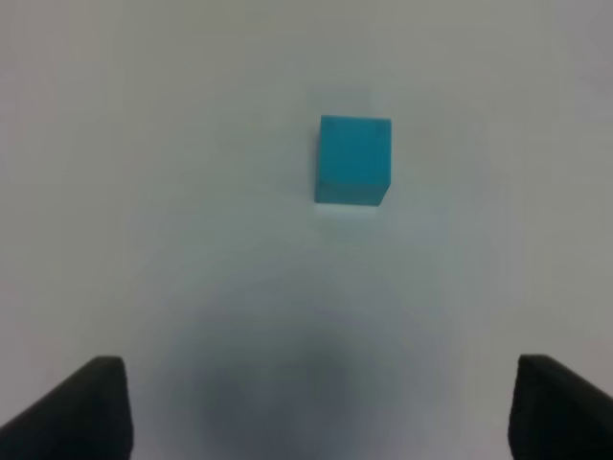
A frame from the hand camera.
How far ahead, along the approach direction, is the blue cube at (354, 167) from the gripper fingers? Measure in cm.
19.9 cm
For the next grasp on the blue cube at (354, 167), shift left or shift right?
right
